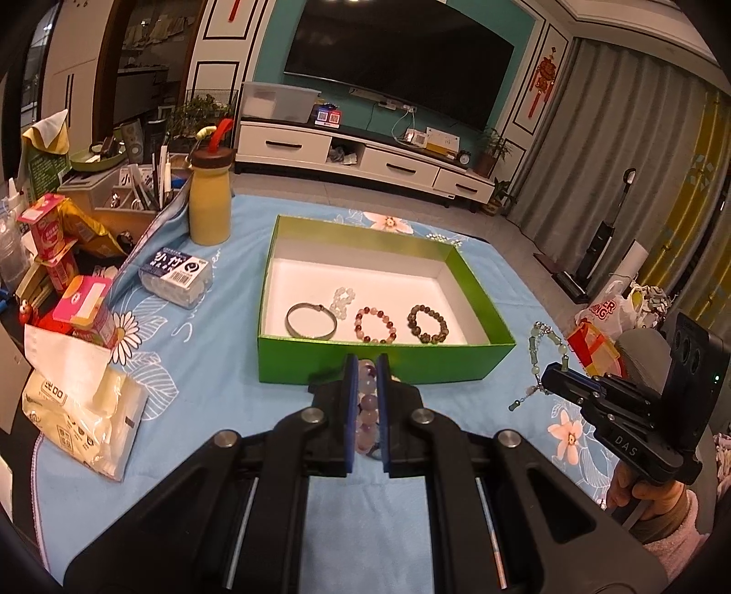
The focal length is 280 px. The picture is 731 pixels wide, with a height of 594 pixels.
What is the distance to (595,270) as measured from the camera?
1697 millimetres

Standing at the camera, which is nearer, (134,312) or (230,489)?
(230,489)

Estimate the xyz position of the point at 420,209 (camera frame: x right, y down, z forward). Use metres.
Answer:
(0.410, -0.593, 2.001)

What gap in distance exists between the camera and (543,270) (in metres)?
1.939

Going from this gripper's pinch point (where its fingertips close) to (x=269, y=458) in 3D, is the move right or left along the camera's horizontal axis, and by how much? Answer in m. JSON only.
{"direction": "left", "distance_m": 0.024}

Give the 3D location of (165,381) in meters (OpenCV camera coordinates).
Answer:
(-0.191, 0.088, 0.209)

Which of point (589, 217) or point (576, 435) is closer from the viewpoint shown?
point (576, 435)

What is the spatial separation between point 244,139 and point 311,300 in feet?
5.312

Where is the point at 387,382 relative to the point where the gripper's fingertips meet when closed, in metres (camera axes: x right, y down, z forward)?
(0.008, -0.001, -0.033)

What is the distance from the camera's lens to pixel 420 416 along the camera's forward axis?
0.078 m

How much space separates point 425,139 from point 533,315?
1952mm

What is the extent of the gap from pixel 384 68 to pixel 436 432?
2.186 metres

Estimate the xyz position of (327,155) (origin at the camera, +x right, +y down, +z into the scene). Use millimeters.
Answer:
(-253, -895, 1714)

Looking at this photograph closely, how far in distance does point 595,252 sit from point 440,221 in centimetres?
125.4

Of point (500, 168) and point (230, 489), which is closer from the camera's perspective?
point (230, 489)

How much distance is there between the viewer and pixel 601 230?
147.1cm

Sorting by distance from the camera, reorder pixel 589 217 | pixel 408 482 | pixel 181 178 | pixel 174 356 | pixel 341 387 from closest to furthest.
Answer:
pixel 341 387 → pixel 408 482 → pixel 174 356 → pixel 181 178 → pixel 589 217

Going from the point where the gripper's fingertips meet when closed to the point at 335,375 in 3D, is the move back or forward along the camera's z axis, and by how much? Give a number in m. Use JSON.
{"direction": "forward", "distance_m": 0.126}

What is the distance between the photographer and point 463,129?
79.20 inches

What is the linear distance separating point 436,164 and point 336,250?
183.0 centimetres

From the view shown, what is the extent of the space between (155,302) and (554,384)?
417mm

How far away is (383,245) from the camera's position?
41.1cm

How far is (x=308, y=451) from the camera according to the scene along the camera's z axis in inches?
2.72

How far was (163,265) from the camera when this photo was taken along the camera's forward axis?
0.276 metres

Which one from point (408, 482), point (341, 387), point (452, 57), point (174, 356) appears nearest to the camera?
point (341, 387)

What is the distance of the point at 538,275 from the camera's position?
1847mm

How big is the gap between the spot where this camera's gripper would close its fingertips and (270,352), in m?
0.119
